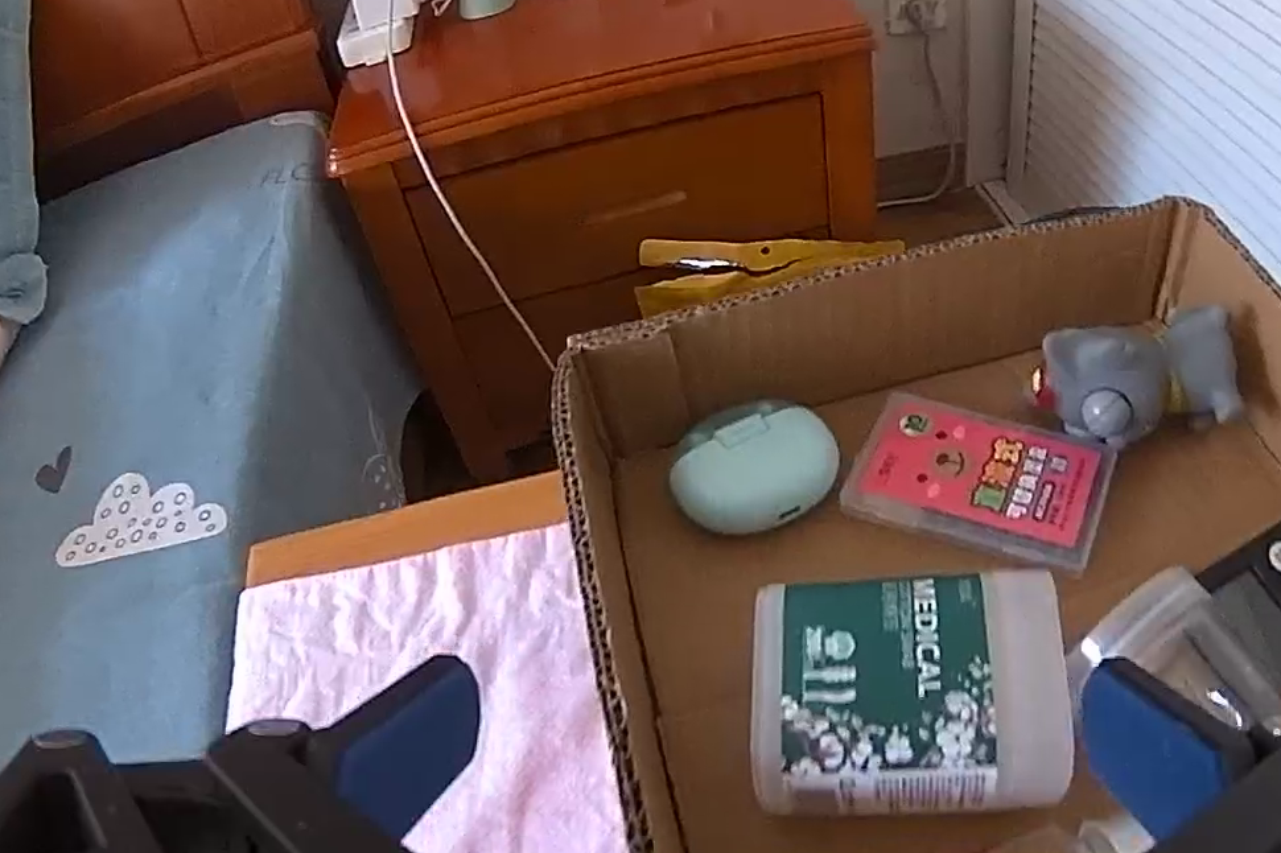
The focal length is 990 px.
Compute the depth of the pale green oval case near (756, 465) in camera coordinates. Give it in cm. Close to 33.7 centimeters.
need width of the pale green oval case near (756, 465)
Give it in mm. 60 millimeters or so.
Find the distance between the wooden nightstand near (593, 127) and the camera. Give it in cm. Approximately 78.9 centimeters.
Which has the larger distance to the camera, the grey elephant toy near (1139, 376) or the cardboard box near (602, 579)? The grey elephant toy is further.
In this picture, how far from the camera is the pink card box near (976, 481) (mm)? 338 millimeters or so.
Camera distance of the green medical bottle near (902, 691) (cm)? The camera is 24.7 centimeters from the green medical bottle near (902, 691).
